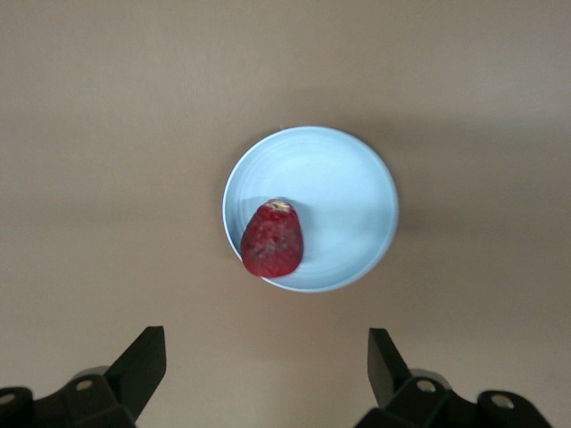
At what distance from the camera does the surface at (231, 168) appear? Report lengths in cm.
About 41.1 centimetres
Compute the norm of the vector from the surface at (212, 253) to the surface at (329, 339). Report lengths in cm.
About 20.2 centimetres
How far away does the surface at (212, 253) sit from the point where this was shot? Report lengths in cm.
About 44.7 centimetres
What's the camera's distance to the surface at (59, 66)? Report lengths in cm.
About 38.1 centimetres
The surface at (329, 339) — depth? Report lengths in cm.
About 48.3 centimetres
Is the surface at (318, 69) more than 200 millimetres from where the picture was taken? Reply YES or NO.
YES
